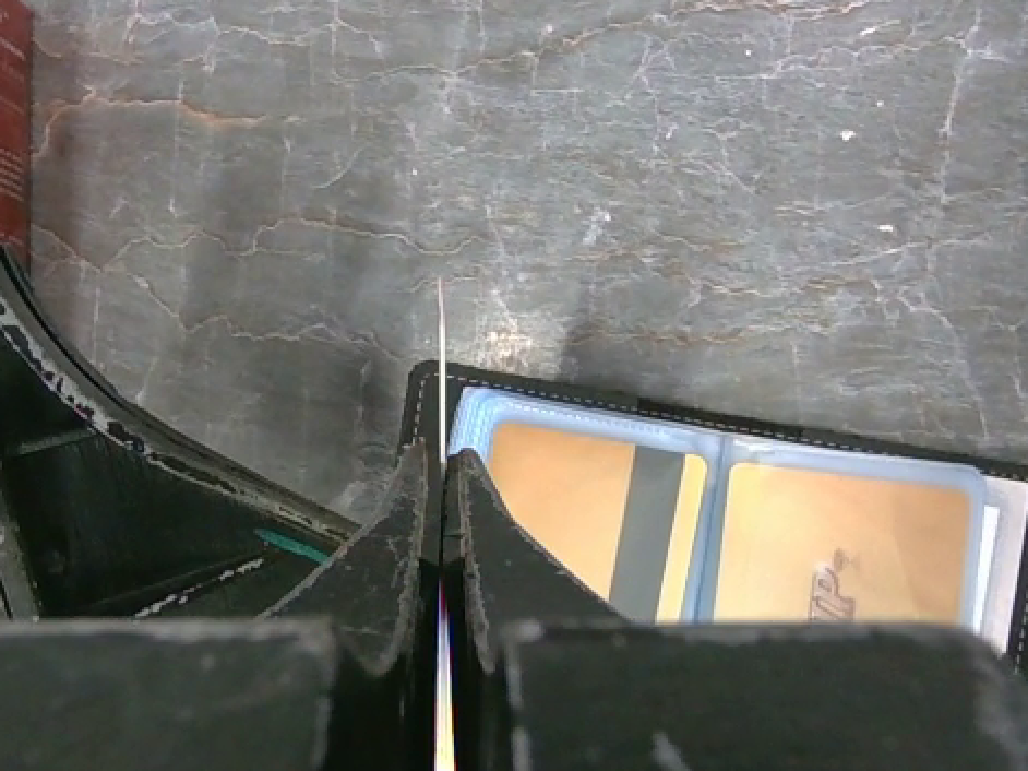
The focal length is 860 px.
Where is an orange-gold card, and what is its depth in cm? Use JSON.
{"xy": [819, 547], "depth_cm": 20.7}
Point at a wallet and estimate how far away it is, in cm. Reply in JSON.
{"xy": [688, 514], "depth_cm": 21.4}
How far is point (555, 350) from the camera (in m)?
0.236
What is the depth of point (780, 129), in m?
0.223
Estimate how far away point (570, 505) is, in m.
0.221
